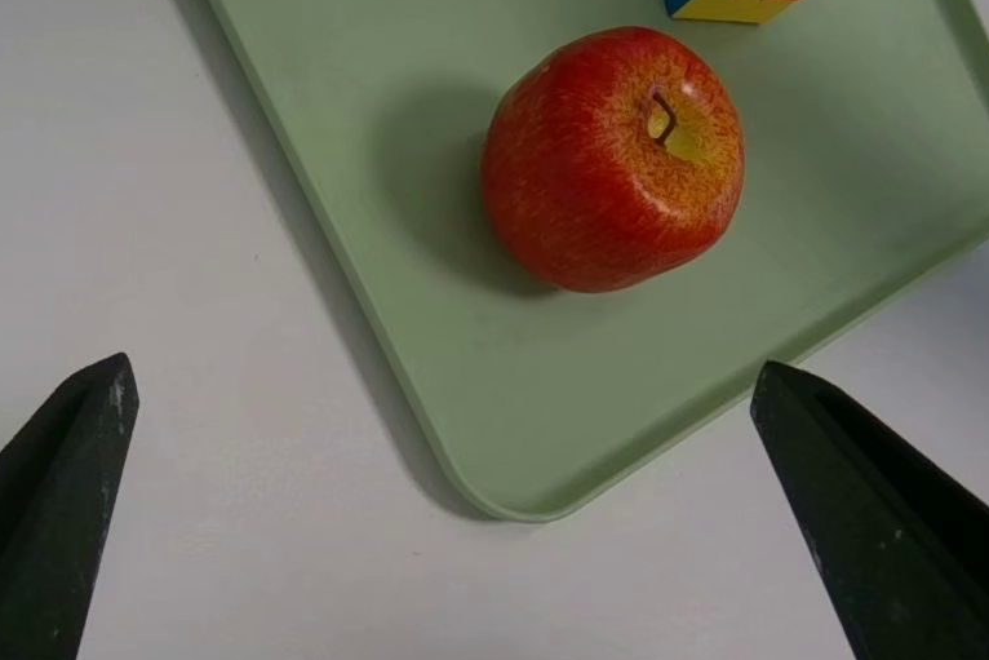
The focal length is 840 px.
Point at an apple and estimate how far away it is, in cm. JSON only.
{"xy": [611, 150], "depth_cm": 23.2}
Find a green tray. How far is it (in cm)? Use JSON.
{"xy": [387, 34], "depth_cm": 29.2}
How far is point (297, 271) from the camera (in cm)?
26.6
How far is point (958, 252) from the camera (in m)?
0.386
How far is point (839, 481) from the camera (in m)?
0.099
